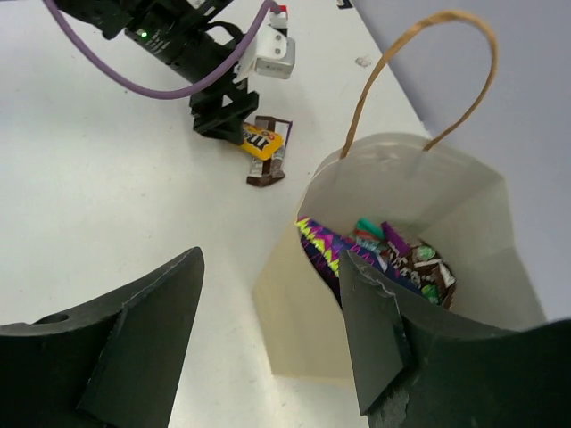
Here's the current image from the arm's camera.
**Which is at a greater distance from the camera, the spot at x=139, y=288 or the spot at x=510, y=399?**
The spot at x=139, y=288 is further away.

**Tell me if the spot at x=258, y=349 is beyond 23 cm from the camera.**
yes

**Depth comparison between the spot at x=3, y=240 and the spot at x=61, y=84: which is farther?**
The spot at x=61, y=84 is the farther one.

**Looking at this photo, what's the depth of the spot at x=263, y=114?**
I'd estimate 59.8 cm.

**How much is the distance from the spot at x=61, y=84 to the spot at x=139, y=288?**
Straight line: 62.3 cm.

**How far is the spot at x=3, y=240 away from the spot at x=475, y=291?**
Approximately 56.5 cm.

**How far are the spot at x=510, y=399 and the spot at x=263, y=114 from each other?**
Close to 59.4 cm.

**Find the depth of the spot at x=475, y=291.**
Looks like 31.4 cm.

